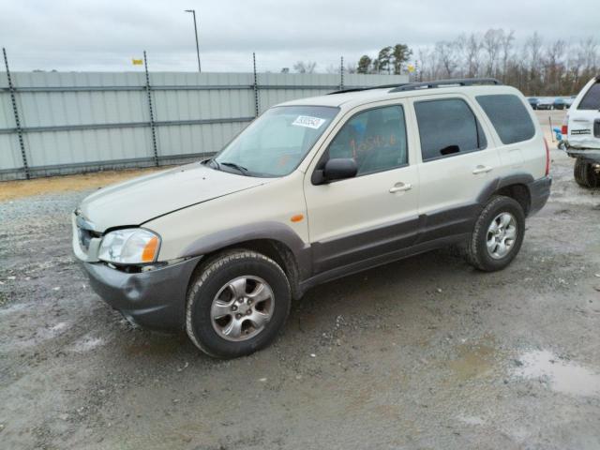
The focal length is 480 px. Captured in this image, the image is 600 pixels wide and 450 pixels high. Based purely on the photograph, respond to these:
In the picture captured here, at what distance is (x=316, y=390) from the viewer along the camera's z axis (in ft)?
10.2

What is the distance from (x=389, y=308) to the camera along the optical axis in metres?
4.21

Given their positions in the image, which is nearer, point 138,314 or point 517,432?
point 517,432

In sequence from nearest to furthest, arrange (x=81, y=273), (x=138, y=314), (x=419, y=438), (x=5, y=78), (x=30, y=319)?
(x=419, y=438) < (x=138, y=314) < (x=30, y=319) < (x=81, y=273) < (x=5, y=78)

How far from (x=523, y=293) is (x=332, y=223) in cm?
204

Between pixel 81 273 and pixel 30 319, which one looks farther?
pixel 81 273

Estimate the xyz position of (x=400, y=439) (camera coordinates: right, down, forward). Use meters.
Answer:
(0.55, 1.16, 2.63)

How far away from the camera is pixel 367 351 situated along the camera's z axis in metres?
3.55

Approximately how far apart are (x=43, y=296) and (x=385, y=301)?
322 centimetres

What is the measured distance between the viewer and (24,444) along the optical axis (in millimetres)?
2658

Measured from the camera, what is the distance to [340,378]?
3215mm

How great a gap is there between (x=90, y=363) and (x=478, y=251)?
3.53 meters

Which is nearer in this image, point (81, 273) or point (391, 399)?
point (391, 399)

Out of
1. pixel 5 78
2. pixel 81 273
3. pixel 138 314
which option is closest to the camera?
pixel 138 314

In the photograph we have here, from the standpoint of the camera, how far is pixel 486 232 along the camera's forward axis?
468 cm

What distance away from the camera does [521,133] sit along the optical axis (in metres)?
4.90

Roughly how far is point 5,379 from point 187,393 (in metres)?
1.30

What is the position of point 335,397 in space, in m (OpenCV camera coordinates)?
(0.22, 1.07, 3.02)

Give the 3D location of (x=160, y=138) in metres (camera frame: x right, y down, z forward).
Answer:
(-3.64, -2.27, 12.67)

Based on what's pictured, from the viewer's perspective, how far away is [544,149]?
505cm

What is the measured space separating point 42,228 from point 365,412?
6000mm

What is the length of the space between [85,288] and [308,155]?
2.71m

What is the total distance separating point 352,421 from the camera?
2.79 meters
